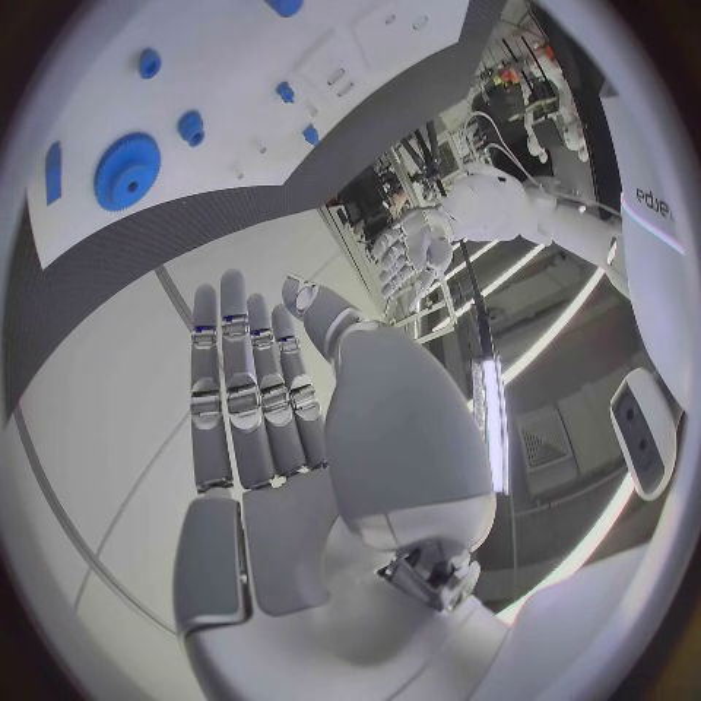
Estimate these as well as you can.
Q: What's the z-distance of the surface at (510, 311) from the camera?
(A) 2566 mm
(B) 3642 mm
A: (A) 2566 mm
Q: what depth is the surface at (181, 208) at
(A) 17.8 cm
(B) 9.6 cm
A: (A) 17.8 cm
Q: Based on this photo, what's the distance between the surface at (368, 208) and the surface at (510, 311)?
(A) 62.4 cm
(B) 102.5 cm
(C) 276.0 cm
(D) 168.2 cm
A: (C) 276.0 cm
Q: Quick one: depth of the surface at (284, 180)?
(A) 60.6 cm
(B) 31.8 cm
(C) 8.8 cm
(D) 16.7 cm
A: (B) 31.8 cm
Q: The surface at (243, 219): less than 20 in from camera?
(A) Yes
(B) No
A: (A) Yes
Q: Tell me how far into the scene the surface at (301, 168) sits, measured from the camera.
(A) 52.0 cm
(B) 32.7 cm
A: (B) 32.7 cm
